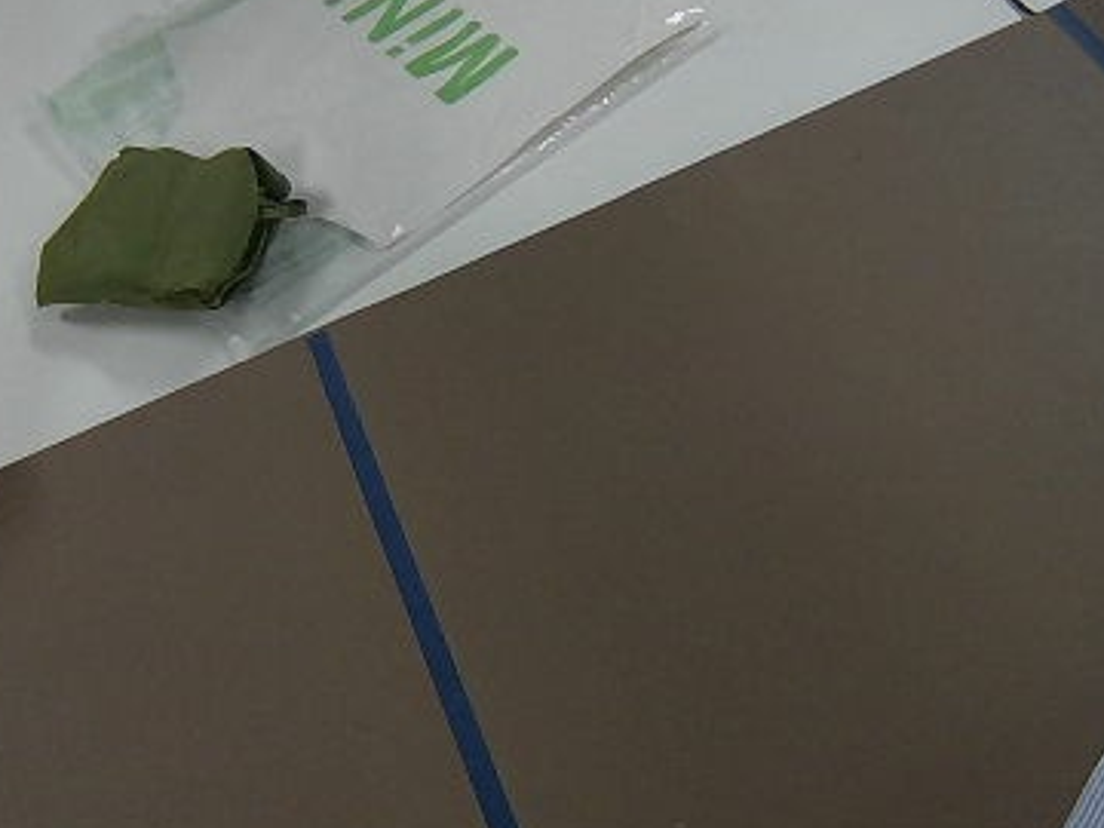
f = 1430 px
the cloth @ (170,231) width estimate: 123 millimeters
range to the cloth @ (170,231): 803 millimeters
